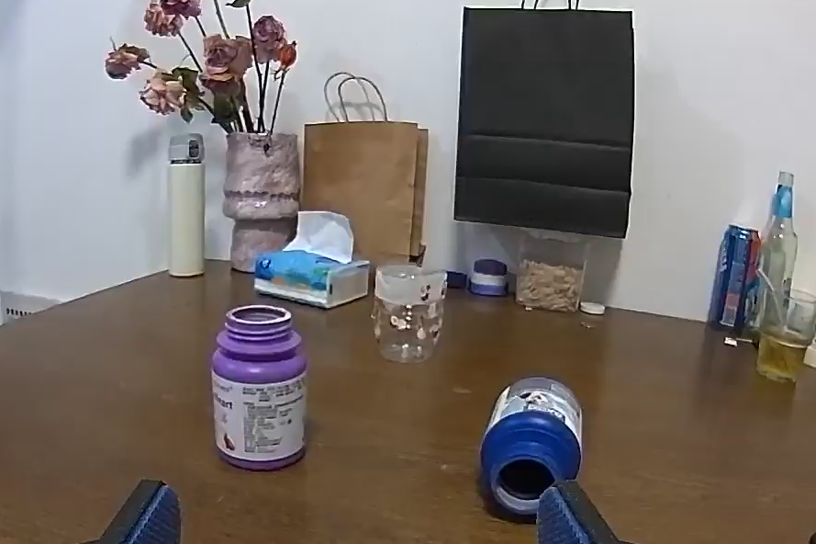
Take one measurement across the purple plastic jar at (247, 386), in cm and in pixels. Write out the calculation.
Physical size: about 5.9 cm
Edge pixels: (213, 386), (305, 386)
Apparent size = 305 - 213 = 92 px
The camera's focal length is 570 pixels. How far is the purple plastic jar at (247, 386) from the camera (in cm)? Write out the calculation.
Distance from the camera = focal length * physical size / apparent size = 570 * 5.9 / 92 = 36.6 cm
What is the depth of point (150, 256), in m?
1.160
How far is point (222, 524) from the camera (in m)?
0.307
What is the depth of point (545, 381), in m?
0.370
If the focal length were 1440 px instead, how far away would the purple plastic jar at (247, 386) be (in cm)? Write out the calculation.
Distance from the camera = focal length * physical size / apparent size = 1440 * 5.9 / 92 = 92.3 cm
